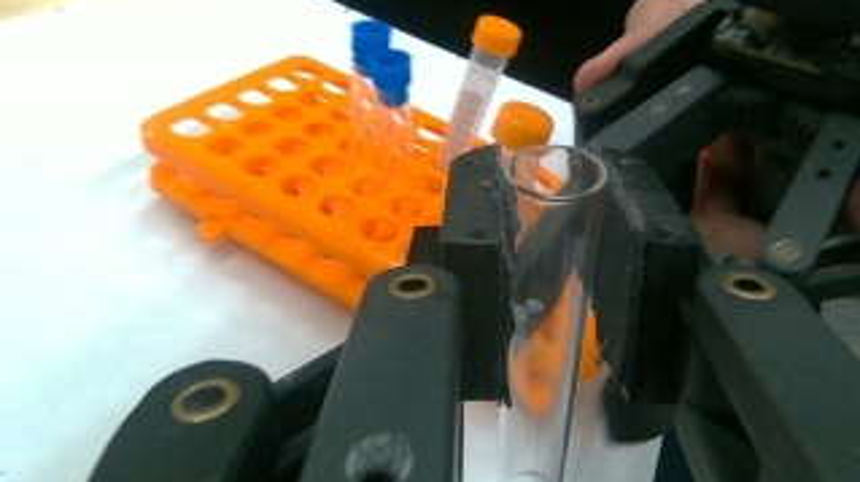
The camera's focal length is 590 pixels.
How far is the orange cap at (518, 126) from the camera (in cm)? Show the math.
True size ≈ 2.0 cm
Edges: (494, 126), (551, 126)
Apparent size = 551 − 494 = 57 px
Depth = focal length × true size ÷ apparent size = 590 × 2.0 ÷ 57 = 20.7 cm
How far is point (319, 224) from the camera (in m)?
0.26
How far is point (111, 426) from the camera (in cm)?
21.6
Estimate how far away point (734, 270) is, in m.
0.07
